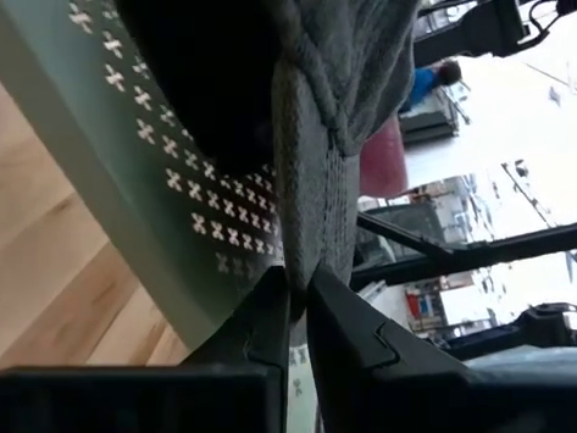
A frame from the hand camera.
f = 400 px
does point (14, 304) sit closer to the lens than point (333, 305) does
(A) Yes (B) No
(B) No
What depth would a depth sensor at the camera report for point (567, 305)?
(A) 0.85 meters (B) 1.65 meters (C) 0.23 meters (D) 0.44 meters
(A) 0.85 meters
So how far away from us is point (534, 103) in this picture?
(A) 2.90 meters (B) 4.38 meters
(B) 4.38 meters
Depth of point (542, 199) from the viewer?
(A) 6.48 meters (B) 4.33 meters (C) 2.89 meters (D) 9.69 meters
(B) 4.33 meters
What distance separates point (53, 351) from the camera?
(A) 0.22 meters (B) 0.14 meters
(A) 0.22 meters
